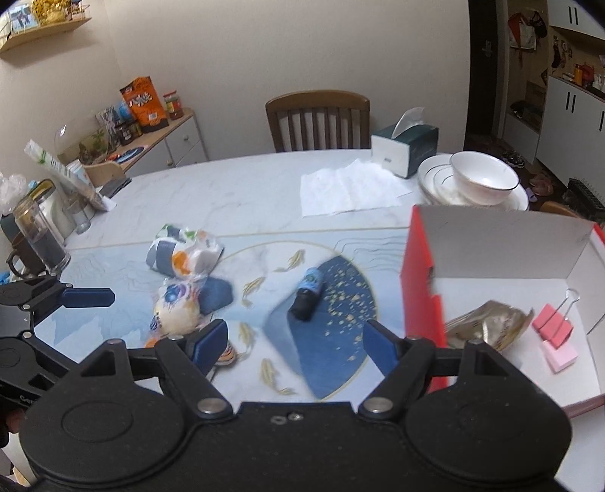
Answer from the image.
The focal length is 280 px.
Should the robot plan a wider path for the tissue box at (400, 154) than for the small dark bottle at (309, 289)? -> yes
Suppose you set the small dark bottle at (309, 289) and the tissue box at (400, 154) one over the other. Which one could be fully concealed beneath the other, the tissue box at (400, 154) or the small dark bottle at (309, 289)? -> the small dark bottle
